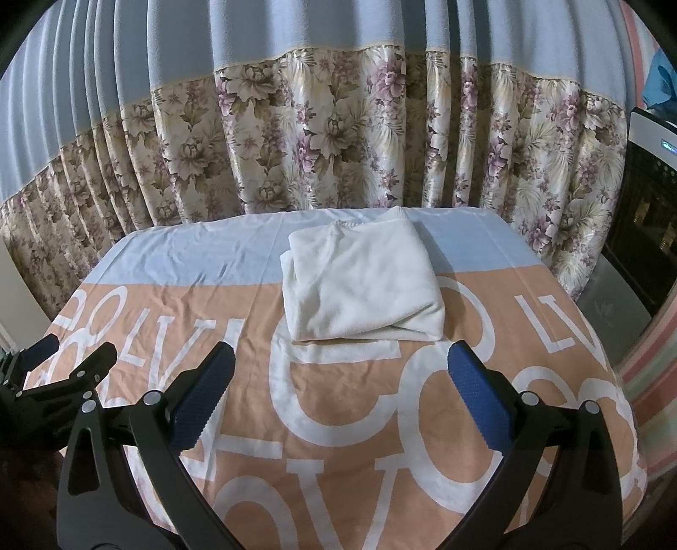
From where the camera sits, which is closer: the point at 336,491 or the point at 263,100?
the point at 336,491

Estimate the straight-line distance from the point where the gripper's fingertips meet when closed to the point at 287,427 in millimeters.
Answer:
153

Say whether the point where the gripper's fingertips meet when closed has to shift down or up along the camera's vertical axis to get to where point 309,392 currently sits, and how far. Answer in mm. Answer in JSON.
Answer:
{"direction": "down", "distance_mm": 90}

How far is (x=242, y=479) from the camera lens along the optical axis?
16.8 centimetres

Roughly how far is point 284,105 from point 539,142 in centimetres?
74.7

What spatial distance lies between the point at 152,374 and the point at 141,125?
79.5cm

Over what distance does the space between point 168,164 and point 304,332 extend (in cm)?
69.4

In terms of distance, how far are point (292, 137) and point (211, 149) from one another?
0.926 feet

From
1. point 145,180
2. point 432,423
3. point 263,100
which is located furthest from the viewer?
point 145,180

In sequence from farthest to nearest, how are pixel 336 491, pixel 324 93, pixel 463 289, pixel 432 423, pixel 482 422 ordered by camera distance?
pixel 324 93 > pixel 463 289 > pixel 432 423 > pixel 336 491 > pixel 482 422

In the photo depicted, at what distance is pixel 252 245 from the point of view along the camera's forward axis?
0.477 meters

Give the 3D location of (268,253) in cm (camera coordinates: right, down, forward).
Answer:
(-12.4, -3.1, 44.8)

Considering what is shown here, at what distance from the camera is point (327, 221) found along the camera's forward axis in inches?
20.57

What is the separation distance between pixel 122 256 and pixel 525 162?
1149 millimetres

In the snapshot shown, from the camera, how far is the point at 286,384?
255mm

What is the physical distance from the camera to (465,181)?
649 millimetres

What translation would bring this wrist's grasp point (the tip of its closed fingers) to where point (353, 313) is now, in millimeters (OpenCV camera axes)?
(14, 10, 154)

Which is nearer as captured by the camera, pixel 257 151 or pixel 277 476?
pixel 277 476

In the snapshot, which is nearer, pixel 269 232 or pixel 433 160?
pixel 269 232

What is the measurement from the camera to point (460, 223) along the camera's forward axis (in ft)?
1.640

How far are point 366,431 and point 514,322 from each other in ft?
0.801

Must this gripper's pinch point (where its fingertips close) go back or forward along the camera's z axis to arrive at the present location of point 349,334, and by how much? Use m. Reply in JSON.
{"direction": "forward", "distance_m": 0.152}

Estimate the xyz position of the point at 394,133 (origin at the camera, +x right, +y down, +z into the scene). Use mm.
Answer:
(139, -346, 583)

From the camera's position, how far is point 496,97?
48.6 centimetres

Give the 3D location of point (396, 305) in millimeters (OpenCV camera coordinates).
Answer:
(64, 38, 284)

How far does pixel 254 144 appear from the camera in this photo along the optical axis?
2.206ft

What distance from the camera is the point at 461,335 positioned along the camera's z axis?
291mm
